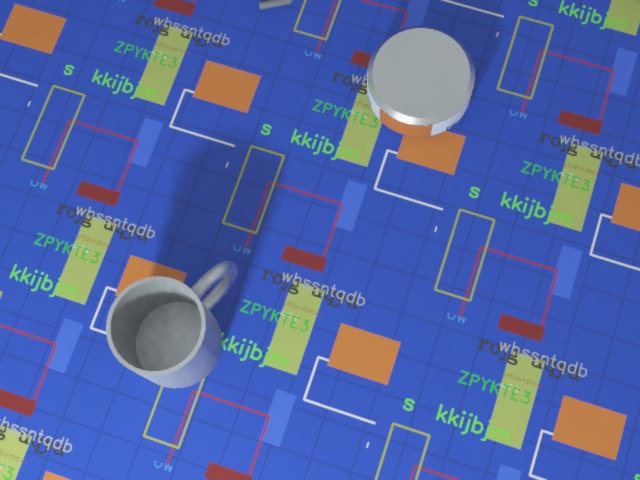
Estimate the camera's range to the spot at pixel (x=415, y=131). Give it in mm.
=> 771 mm
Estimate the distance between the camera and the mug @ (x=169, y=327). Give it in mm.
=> 752 mm
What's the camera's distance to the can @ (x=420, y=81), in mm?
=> 762 mm
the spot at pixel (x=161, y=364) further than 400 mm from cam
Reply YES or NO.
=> YES
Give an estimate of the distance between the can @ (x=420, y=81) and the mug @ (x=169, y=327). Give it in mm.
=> 274 mm
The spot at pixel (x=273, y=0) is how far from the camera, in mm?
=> 817 mm
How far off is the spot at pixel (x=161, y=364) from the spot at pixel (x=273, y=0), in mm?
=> 317 mm
